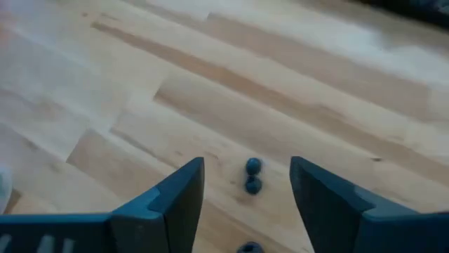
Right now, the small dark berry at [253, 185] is 8.8cm from the gripper tips.
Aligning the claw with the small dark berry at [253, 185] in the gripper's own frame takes 1.0cm to the right and 5.6cm down.
